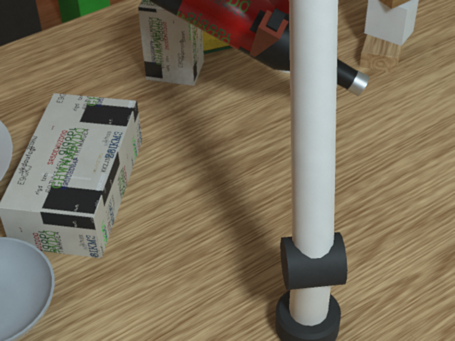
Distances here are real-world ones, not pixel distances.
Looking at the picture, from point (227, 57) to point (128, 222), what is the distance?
14.55 inches

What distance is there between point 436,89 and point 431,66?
0.183 feet

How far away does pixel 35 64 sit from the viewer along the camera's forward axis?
1.284 metres

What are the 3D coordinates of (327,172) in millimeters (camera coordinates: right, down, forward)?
(95, 2, 770)

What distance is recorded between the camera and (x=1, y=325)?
0.930m

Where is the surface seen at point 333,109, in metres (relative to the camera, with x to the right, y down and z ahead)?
(0.097, -0.056, 0.745)

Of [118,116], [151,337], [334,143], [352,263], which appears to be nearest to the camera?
[334,143]

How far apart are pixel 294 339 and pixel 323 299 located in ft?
0.205

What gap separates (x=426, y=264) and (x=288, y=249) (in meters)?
0.251

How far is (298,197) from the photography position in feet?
2.578

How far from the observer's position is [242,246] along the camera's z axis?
101.1cm

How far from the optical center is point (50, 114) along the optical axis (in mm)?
1080

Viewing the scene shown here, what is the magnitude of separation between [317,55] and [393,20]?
564 millimetres

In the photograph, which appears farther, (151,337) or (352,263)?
(352,263)

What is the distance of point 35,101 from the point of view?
1.219 metres

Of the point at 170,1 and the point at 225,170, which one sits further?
the point at 225,170

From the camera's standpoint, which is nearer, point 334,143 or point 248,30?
point 334,143

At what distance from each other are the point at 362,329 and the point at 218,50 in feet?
1.825

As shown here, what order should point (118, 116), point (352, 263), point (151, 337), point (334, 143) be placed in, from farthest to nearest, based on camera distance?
point (118, 116) > point (352, 263) > point (151, 337) > point (334, 143)

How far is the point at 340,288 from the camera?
0.963 m

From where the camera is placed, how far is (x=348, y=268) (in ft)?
3.228

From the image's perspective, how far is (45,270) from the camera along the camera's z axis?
0.955 meters

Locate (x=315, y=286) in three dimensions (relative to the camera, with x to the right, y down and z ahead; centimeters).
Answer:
(9.0, 11.9, 82.8)
